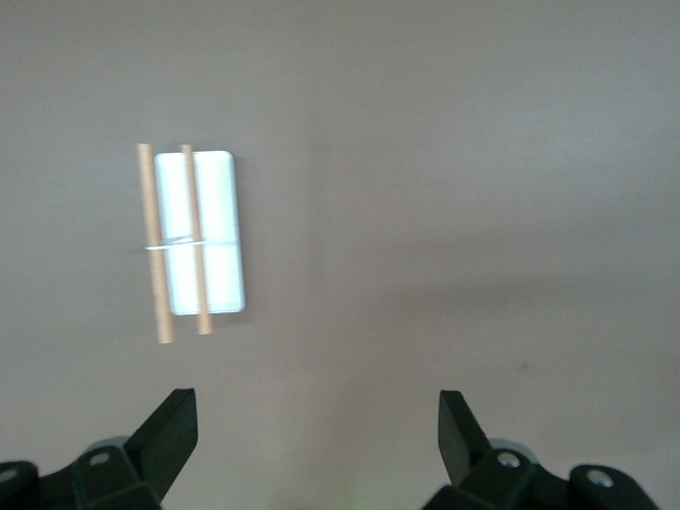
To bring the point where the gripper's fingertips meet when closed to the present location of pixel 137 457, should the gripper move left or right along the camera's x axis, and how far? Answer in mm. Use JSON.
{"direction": "left", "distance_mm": 47}

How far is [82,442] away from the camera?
0.648 meters

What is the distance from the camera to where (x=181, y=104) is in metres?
0.593

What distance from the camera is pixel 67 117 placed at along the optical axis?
58.7 centimetres

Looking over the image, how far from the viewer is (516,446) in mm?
685

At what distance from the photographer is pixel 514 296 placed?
656 millimetres

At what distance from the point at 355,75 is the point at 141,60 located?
30.6 centimetres

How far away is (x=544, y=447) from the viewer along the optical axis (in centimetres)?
69.2

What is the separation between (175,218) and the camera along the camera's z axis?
60.2 cm

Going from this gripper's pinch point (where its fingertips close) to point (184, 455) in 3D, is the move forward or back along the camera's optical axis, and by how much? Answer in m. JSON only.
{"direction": "back", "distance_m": 0.024}

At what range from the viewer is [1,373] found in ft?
2.059

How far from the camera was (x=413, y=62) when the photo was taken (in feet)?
1.979

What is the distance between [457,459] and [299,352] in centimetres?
54.0

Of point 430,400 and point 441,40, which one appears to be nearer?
point 441,40

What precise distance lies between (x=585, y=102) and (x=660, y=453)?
23.85 inches

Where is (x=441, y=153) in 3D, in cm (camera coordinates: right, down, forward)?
(14.8, -16.0, 62.2)

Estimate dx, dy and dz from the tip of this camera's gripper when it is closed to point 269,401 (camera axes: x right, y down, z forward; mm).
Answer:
(-108, 164, 492)

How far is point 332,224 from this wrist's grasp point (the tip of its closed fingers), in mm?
477

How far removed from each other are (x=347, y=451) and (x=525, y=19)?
722mm

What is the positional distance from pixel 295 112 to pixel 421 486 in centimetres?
63.7

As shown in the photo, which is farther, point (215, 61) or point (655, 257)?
point (655, 257)

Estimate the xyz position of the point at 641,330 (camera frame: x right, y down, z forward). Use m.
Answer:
(0.493, 0.118, 0.675)

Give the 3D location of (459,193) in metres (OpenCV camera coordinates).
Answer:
(0.178, -0.101, 0.631)

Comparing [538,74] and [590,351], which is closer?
[538,74]

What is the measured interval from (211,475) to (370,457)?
0.260 meters
